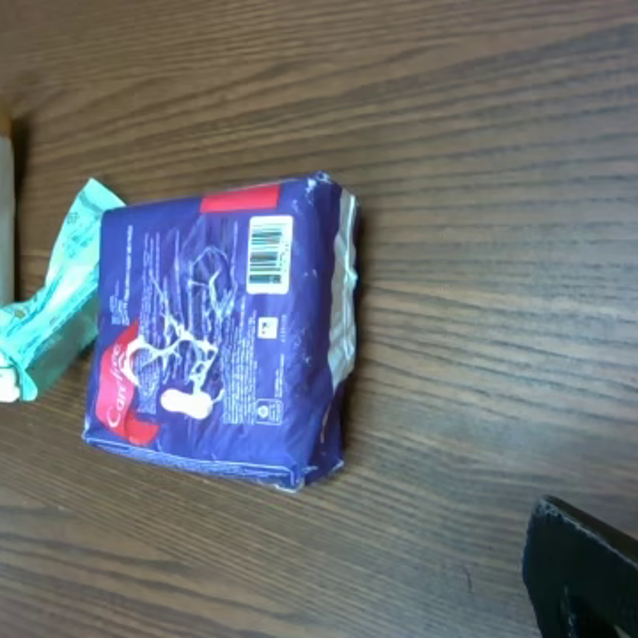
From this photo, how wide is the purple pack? 0.124 m.
